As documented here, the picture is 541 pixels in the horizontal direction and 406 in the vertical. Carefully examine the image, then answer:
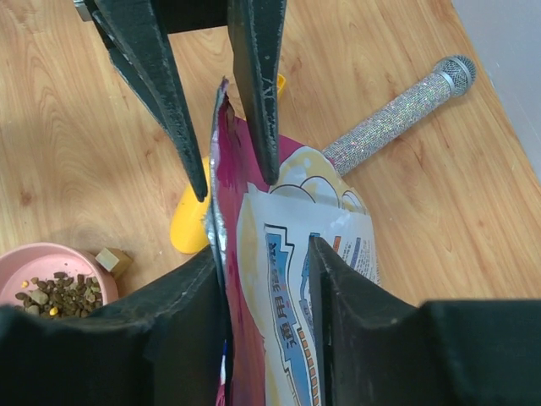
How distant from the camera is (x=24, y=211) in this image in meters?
0.413

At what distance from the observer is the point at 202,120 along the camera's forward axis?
44.1 centimetres

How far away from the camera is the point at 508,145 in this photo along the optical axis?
452 millimetres

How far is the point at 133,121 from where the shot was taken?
1.435 feet

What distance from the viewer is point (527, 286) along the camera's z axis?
0.422 metres

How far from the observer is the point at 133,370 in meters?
0.056

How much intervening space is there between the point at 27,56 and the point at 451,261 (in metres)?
0.568

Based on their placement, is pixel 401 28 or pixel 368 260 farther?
pixel 401 28

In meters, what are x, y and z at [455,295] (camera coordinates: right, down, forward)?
(0.218, 0.109, 0.417)

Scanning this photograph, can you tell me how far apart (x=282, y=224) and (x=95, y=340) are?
140 millimetres

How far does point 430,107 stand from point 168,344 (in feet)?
1.416

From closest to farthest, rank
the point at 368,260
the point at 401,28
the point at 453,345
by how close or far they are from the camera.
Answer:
the point at 453,345, the point at 368,260, the point at 401,28

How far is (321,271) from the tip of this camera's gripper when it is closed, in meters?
0.044

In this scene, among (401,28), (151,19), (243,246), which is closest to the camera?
(151,19)

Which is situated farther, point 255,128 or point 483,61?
point 483,61

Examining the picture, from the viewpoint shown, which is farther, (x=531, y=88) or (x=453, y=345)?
(x=531, y=88)

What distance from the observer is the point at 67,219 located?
41.4cm

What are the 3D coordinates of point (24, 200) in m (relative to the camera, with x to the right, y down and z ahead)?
(-0.276, -0.002, 0.415)

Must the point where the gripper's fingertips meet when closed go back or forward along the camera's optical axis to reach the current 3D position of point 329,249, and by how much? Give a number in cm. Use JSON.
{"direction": "back", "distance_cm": 2.4}

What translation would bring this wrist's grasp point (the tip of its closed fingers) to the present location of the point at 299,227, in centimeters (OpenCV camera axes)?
(1.5, -0.4, 4.3)

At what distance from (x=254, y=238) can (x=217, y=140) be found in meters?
0.046

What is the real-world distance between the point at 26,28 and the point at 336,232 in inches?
18.57

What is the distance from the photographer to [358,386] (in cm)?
6.1

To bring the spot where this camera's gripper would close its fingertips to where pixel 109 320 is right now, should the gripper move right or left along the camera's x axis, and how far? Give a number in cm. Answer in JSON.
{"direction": "left", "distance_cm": 3.1}

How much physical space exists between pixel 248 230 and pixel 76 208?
340 millimetres

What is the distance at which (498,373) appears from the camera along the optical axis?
0.096 ft

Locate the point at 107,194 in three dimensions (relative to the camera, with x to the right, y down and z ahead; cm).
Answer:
(-18.5, -1.0, 42.1)
